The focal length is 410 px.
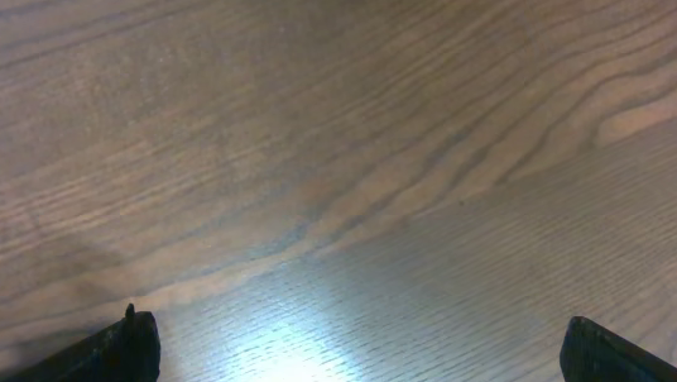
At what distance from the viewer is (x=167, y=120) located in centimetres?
28.7

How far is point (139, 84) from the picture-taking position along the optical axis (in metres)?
0.286

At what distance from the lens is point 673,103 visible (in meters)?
0.285

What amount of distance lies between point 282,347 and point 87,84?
22.7 centimetres

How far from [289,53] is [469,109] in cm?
13.0

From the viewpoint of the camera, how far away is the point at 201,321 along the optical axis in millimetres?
297

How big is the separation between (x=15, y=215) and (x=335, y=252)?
0.731 feet

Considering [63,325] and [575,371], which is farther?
[63,325]

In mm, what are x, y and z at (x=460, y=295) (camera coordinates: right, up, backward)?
(90, -77, -296)

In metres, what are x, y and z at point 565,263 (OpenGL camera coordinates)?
(0.169, -0.054, -0.294)

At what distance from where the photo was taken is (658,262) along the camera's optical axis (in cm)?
29.3

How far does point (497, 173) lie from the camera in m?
0.289

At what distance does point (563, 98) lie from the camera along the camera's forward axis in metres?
0.285

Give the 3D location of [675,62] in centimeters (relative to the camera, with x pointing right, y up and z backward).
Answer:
(24.3, 9.3, -28.3)

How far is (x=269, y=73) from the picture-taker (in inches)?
11.21

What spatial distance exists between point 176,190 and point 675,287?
1.233ft

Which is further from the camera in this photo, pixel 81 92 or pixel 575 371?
pixel 81 92

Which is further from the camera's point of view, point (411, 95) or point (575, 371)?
point (411, 95)

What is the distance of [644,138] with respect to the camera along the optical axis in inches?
11.29

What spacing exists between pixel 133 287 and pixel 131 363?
236mm

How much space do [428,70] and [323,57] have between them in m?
0.073
